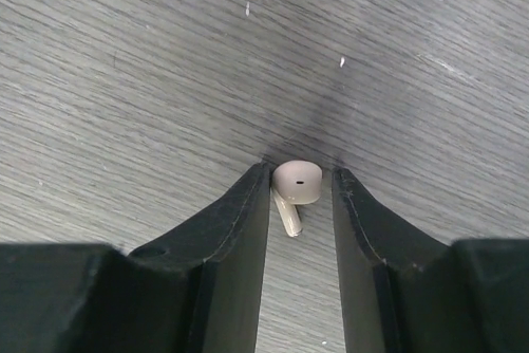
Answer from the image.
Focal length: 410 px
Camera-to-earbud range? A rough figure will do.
14 cm.

